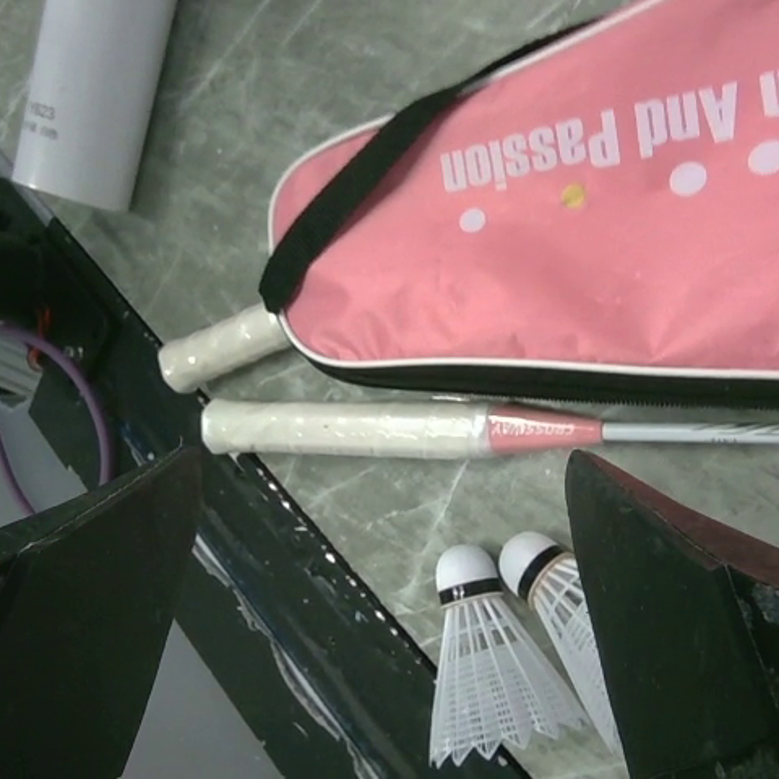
Prompt: If one arm comes in from the left edge of the photo and another from the right, which arm is nearer to the white cylindrical tube at (103, 47), right or left?
a: left
b: right
Response: a

Prompt: A vertical partition drawn in the image halfway between the white cylindrical tube at (103, 47) and the white shuttlecock at (502, 693) splits the picture in two. Which part holds the white shuttlecock at (502, 693): right or left?
a: left
b: right
Response: b

Prompt: If they were exactly equal in size, which would fill more of the frame: the white cylindrical tube at (103, 47) or the white shuttlecock at (502, 693)?
a: the white shuttlecock
b: the white cylindrical tube
Response: a

Prompt: To nudge the white shuttlecock at (502, 693) with the gripper, which way should the gripper head, left or right, from the camera's view?
a: right
b: left
Response: a

